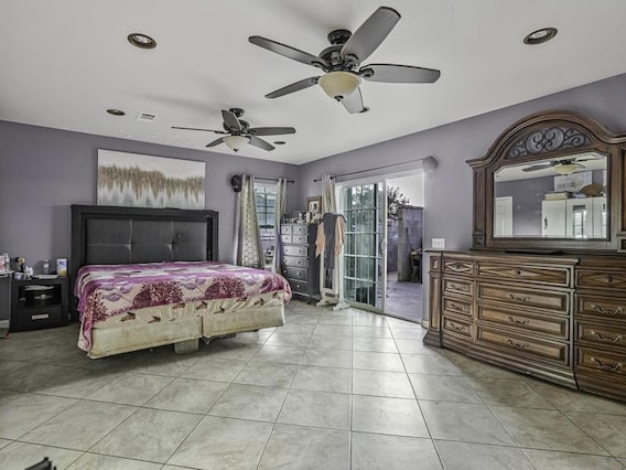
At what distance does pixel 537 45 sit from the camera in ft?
8.33

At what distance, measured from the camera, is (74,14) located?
209cm

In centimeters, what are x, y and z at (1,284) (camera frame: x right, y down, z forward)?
(-390, 61, 407)

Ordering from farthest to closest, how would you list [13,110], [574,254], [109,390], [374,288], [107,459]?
[374,288]
[13,110]
[574,254]
[109,390]
[107,459]

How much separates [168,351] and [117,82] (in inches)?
106

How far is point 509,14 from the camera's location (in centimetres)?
218

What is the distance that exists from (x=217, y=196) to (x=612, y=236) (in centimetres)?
517

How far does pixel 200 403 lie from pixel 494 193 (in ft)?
11.7

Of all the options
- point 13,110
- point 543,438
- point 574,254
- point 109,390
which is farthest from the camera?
point 13,110

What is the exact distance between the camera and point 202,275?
3.54 meters

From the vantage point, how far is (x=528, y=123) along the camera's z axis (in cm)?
350

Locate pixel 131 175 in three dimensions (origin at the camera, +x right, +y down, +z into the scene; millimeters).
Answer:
(-2765, -897, 5035)

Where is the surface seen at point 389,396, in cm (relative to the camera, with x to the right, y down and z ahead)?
(58, 123, 262)

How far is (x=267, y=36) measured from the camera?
2.39 meters

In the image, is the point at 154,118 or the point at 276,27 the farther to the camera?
the point at 154,118

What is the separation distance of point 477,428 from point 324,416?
0.98 m

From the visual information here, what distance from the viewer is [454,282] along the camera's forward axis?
3.67 metres

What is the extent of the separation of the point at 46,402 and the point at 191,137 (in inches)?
144

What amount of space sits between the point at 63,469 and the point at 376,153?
16.3 feet

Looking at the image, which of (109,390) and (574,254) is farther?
(574,254)

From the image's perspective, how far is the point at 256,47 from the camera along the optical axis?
8.22ft

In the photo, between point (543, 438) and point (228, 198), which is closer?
point (543, 438)

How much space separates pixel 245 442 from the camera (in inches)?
78.2
